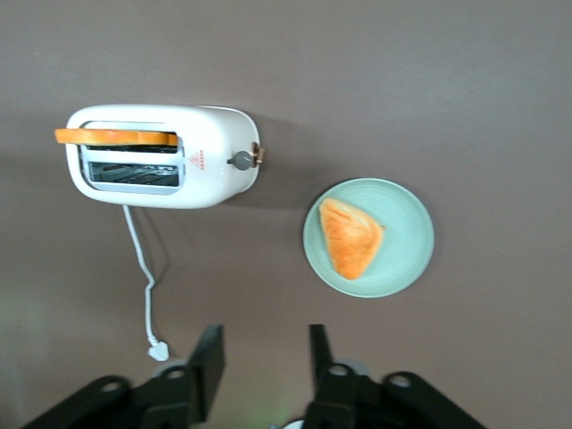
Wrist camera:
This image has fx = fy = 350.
Q1. If a report wrongly lists one of the plate @ <402, 259> or the triangular orange pastry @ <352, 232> as the smaller, which one does it list?
A1. The plate.

Q2. Suppose the triangular orange pastry exactly fills one box and the plate @ <402, 259> exactly fills another. Which box holds the plate @ <402, 259>, the smaller box or the bigger box?
A2. The bigger box.

